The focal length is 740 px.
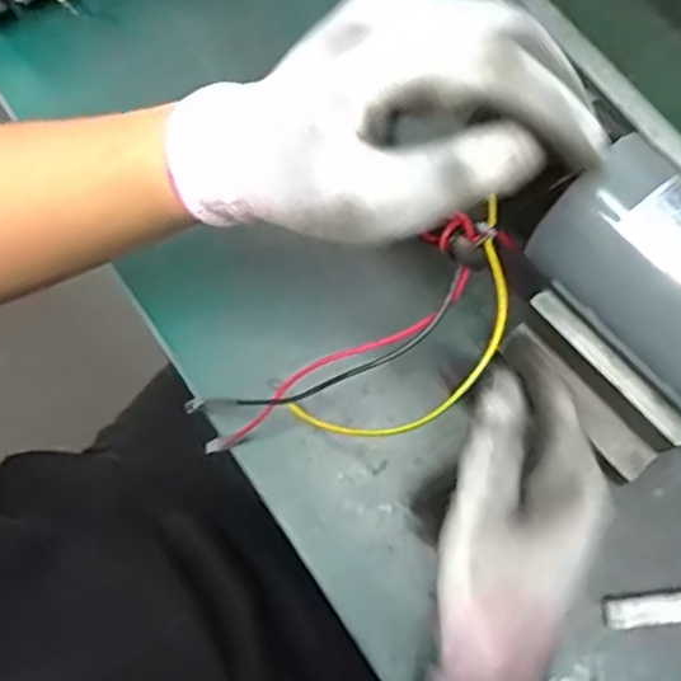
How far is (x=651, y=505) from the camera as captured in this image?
0.40 metres

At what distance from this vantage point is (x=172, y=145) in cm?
29.4

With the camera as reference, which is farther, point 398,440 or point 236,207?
point 398,440

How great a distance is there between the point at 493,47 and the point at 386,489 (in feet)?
0.90

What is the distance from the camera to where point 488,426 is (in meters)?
0.32

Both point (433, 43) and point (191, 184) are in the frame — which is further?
point (191, 184)

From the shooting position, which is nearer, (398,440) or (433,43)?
(433,43)

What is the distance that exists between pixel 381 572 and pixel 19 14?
45.6 centimetres

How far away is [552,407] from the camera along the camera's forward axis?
13.01 inches

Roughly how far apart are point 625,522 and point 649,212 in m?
0.19

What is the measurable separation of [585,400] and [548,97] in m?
0.21

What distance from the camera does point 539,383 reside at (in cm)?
33.5

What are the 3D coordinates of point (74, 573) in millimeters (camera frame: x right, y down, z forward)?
(-128, 115, 405)

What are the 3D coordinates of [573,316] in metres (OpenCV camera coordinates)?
(0.117, -0.012, 0.356)

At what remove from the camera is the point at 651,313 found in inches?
11.95

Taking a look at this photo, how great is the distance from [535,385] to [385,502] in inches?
5.31

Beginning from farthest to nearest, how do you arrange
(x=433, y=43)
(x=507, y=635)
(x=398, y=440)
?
(x=398, y=440) > (x=507, y=635) > (x=433, y=43)

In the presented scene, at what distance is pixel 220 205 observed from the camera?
0.980ft

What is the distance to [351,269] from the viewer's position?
0.47 metres

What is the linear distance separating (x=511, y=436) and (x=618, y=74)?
0.31 metres

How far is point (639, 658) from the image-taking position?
38.5cm

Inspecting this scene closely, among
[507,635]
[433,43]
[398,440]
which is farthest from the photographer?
[398,440]

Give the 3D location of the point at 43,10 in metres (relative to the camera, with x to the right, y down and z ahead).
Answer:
(-0.206, -0.236, 0.553)
